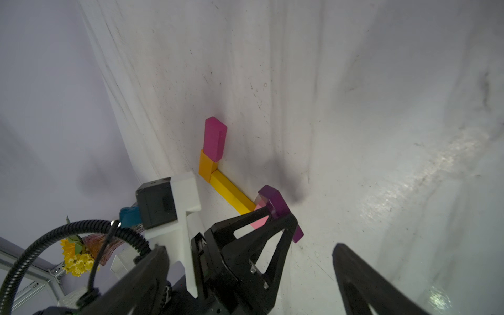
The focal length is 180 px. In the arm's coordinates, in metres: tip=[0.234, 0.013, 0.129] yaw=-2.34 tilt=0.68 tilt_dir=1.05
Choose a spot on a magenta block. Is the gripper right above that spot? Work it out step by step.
Magenta block: at (215, 138)
Spot straight below the gripper: (326, 150)
Error right in the image ≈ -0.138 m
Error up in the image ≈ -0.030 m (measured parallel to the ground, though from here the point appears above the landing spot)
Image right, in the arm's axes = (cos(yaw), sin(yaw)) = (cos(-2.34), sin(-2.34)) = (-0.696, -0.718)
Image up, in the arm's axes = (-sin(yaw), cos(yaw)) = (0.718, -0.696)
Move = error right * image right + error up * image up = -0.138 * (-0.696, -0.718) + (-0.030) * (0.718, -0.696) = (0.075, 0.120) m
Goal = tip + move = (0.234, 0.013) + (0.075, 0.120) = (0.309, 0.133) m
Length of the move = sqrt(0.075^2 + 0.120^2) = 0.142 m
Lined up (within 0.02 m)? 0.142 >= 0.02, so no
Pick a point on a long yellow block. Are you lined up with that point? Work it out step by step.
Long yellow block: at (231, 194)
Spot straight below the gripper: (326, 150)
Error right in the image ≈ -0.116 m
Error up in the image ≈ -0.120 m
Image right, in the arm's axes = (cos(yaw), sin(yaw)) = (cos(-2.34), sin(-2.34)) = (-0.696, -0.718)
Image up, in the arm's axes = (-sin(yaw), cos(yaw)) = (0.718, -0.696)
Move = error right * image right + error up * image up = -0.116 * (-0.696, -0.718) + (-0.120) * (0.718, -0.696) = (-0.005, 0.167) m
Goal = tip + move = (0.234, 0.013) + (-0.005, 0.167) = (0.229, 0.180) m
Length of the move = sqrt((-0.005)^2 + 0.167^2) = 0.167 m
Lined up (within 0.02 m)? 0.167 >= 0.02, so no
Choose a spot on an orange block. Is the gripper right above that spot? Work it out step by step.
Orange block: at (207, 166)
Spot straight below the gripper: (326, 150)
Error right in the image ≈ -0.166 m
Error up in the image ≈ -0.089 m
Image right, in the arm's axes = (cos(yaw), sin(yaw)) = (cos(-2.34), sin(-2.34)) = (-0.696, -0.718)
Image up, in the arm's axes = (-sin(yaw), cos(yaw)) = (0.718, -0.696)
Move = error right * image right + error up * image up = -0.166 * (-0.696, -0.718) + (-0.089) * (0.718, -0.696) = (0.052, 0.181) m
Goal = tip + move = (0.234, 0.013) + (0.052, 0.181) = (0.286, 0.194) m
Length of the move = sqrt(0.052^2 + 0.181^2) = 0.188 m
Lined up (within 0.02 m)? 0.188 >= 0.02, so no
